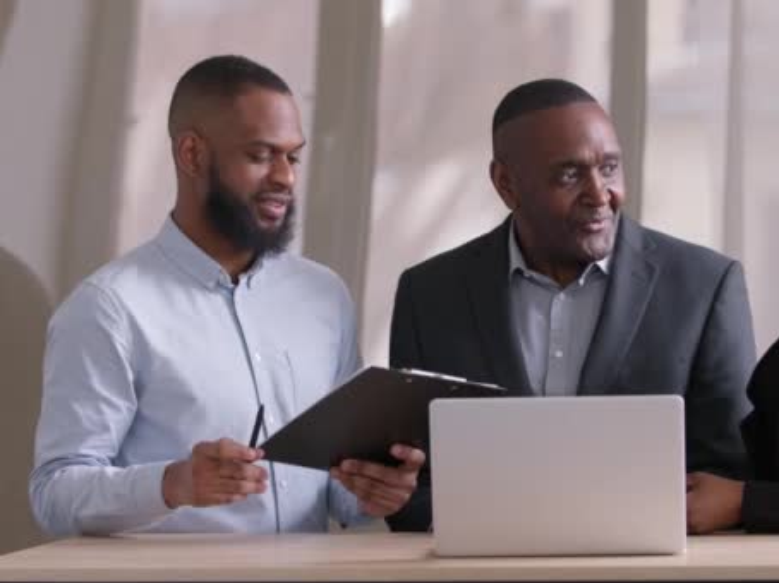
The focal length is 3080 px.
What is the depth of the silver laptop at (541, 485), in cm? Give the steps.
Endpoints: (430, 476), (686, 473)
Actual size ≈ 34.0 cm
Apparent size = √((686 − 430)² + (476 − 473)²) = 256 px
Depth = focal length × actual size / apparent size = 3080 × 34.0 / 256 = 409.1 cm
